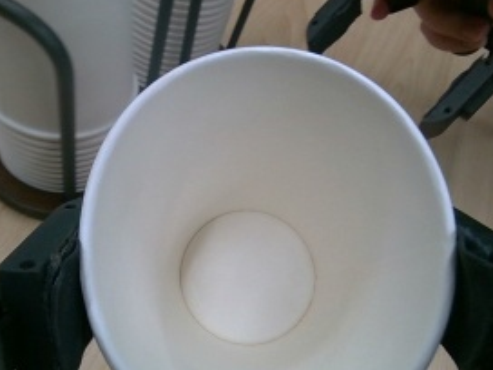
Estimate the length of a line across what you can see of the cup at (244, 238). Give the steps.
Physical size ~ 7.4 cm
Edge pixels: (80, 238), (454, 238)
Size in pixels = 454 - 80 = 374 px
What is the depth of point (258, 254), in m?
0.129
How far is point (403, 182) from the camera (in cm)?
8.5
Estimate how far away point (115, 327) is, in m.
0.075
